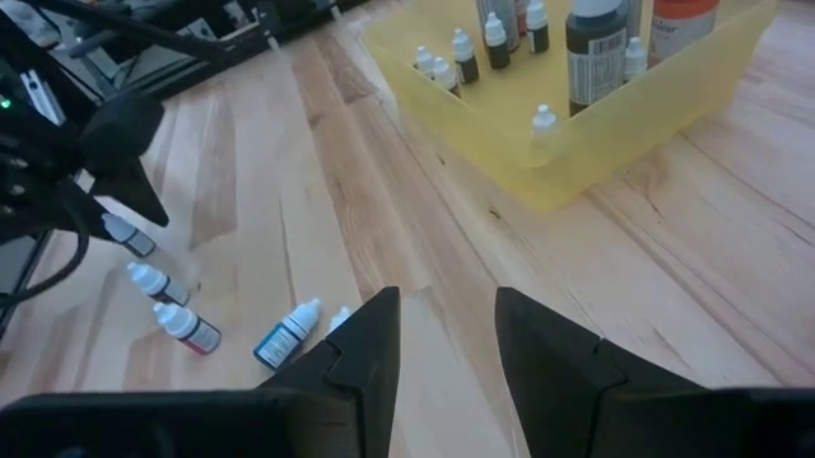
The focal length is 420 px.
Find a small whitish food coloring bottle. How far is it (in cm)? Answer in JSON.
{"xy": [278, 345], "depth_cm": 24.1}
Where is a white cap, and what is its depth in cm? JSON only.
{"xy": [493, 26], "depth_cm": 36.3}
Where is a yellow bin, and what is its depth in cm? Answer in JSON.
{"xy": [544, 171], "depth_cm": 23.5}
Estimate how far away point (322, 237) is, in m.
0.314
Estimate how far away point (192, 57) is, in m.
0.664
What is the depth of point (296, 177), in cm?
38.2
